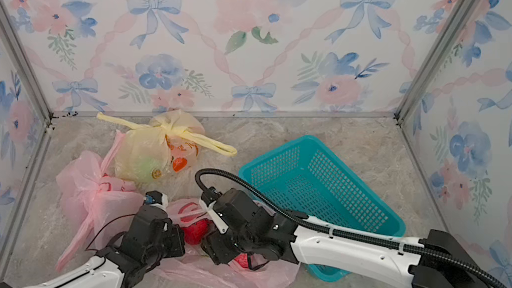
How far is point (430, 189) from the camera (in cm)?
111.4
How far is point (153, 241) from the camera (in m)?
0.707
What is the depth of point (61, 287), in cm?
51.6
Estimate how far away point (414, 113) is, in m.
1.223
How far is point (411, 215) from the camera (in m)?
1.003
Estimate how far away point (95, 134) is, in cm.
118.2
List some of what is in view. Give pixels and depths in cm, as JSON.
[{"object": "yellow knotted plastic bag", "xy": [170, 144], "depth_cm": 104.4}]
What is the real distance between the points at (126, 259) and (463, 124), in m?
0.932
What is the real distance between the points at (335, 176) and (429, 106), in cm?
42.4
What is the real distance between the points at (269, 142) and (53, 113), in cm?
73.3
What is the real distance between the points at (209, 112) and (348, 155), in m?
0.465
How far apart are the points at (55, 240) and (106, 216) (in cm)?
20.6
